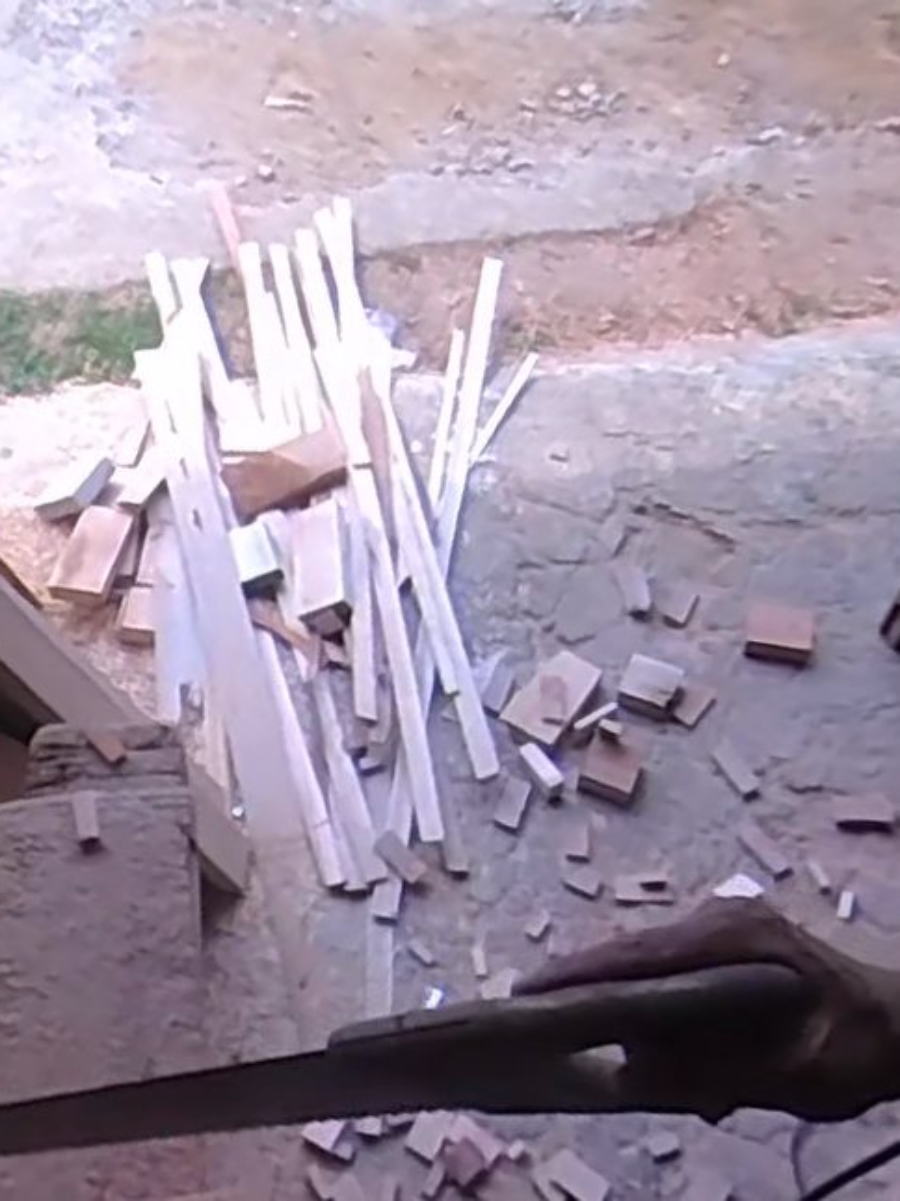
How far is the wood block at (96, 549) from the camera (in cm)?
182.6
